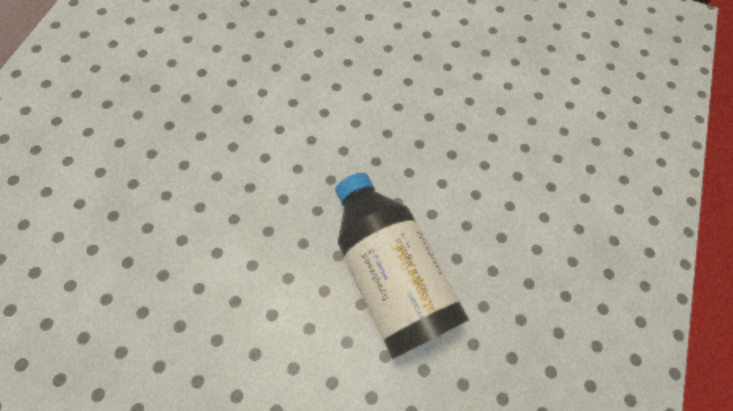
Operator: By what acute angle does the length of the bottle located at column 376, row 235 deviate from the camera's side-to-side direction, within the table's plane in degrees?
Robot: 65
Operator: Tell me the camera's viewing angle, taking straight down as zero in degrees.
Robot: 23
